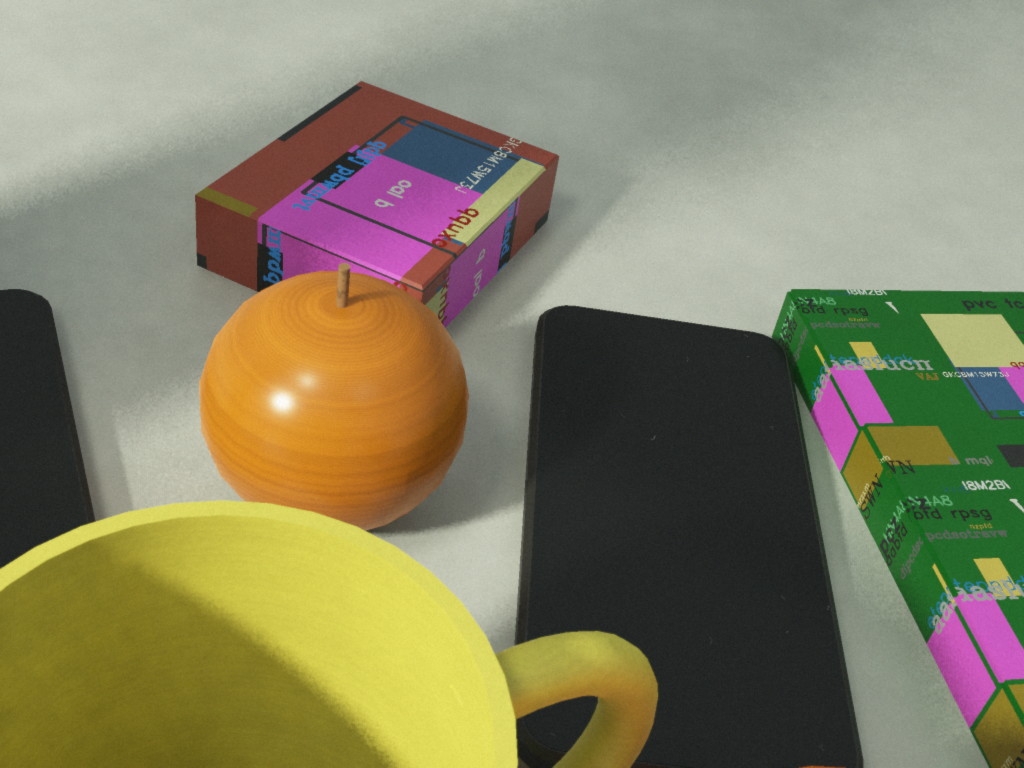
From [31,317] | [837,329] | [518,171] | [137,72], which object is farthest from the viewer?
[137,72]

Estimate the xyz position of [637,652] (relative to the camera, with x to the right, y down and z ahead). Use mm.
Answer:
(20, 43, 199)

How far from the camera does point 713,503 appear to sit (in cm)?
31.0

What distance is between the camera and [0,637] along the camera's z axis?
17.5 cm

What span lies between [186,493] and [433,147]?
0.142 meters

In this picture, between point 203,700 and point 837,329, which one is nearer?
point 203,700

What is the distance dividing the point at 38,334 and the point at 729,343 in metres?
0.188

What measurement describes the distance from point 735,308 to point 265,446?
0.179 metres

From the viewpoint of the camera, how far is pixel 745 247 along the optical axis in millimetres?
416

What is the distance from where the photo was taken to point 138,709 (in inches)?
8.27

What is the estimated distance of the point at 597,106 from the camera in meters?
0.476

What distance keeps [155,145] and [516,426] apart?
168 mm

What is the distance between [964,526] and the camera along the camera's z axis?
30.2cm

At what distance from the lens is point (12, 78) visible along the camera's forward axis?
1.416ft

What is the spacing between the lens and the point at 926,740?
0.901ft

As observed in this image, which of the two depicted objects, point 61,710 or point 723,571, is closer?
point 61,710

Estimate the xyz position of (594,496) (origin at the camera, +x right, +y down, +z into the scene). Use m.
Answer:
(0.020, 0.027, 0.306)
